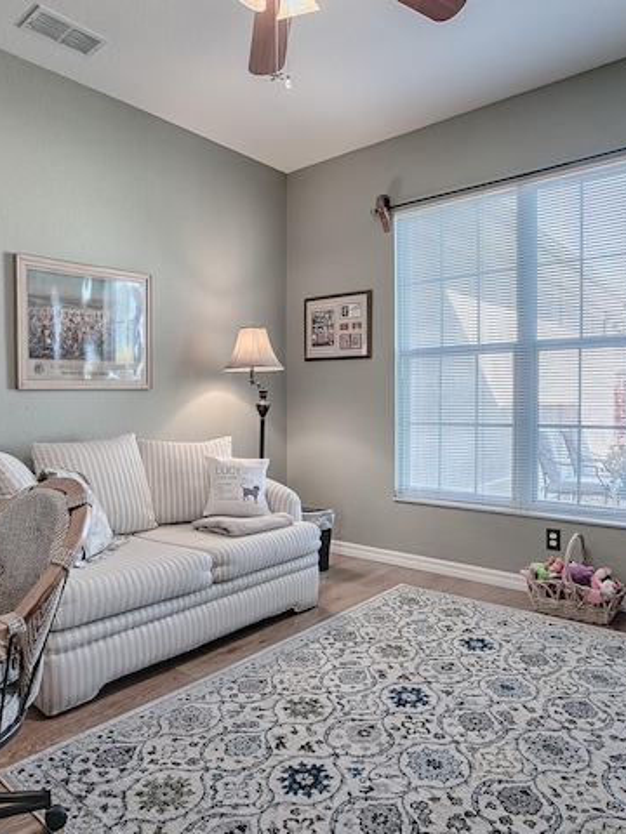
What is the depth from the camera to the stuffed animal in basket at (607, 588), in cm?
303.1
